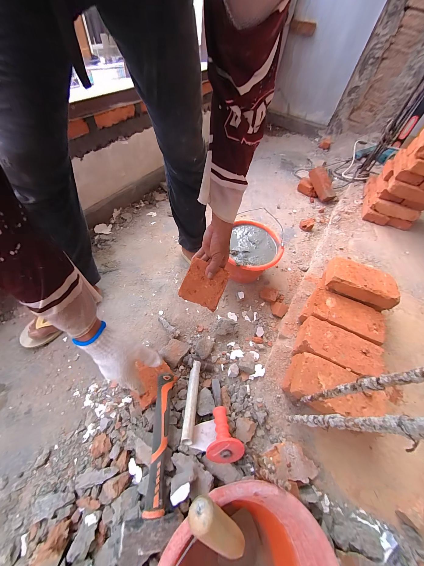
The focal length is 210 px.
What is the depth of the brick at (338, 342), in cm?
56.4
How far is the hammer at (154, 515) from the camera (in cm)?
42.2
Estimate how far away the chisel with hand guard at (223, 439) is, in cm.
49.9
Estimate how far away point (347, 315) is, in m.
0.585
